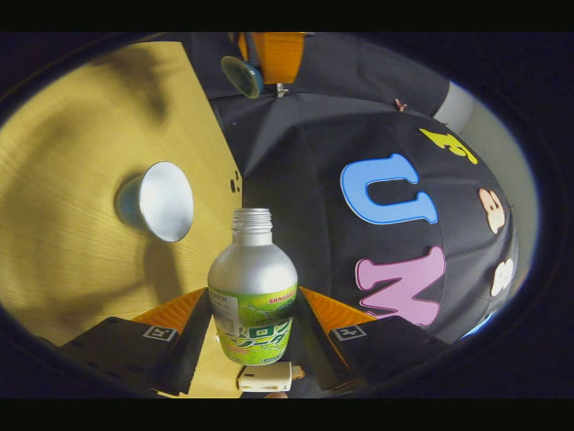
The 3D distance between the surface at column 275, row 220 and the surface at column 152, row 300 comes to 50.7 cm.
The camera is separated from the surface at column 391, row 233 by 49.6 cm.
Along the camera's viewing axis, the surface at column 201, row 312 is 9.7 cm out.
